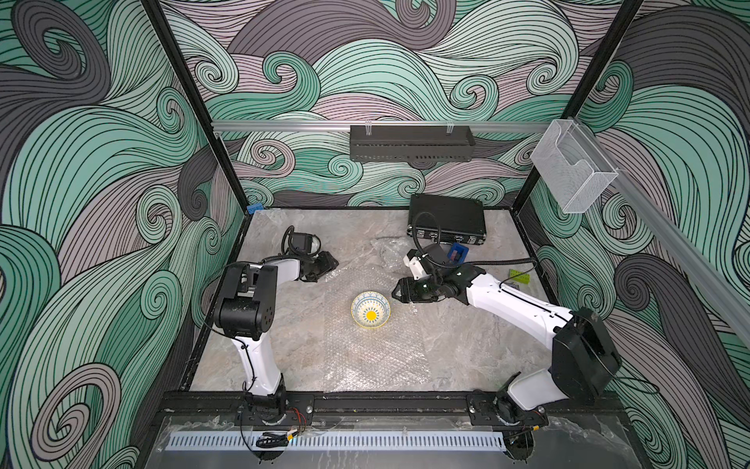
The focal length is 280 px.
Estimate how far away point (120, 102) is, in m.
0.65
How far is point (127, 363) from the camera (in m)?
0.67
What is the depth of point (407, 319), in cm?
91.3
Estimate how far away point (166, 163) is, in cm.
79.2
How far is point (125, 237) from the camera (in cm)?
66.0
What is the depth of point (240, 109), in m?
0.95
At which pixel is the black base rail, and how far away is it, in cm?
(178, 407), 75.2 cm
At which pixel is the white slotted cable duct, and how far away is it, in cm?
(175, 440), 70.8 cm
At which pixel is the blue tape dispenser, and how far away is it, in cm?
(457, 252), 100.7 cm
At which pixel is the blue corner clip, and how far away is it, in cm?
(251, 209), 124.4 cm
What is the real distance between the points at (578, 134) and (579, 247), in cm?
35.6
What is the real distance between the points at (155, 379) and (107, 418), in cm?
13.7
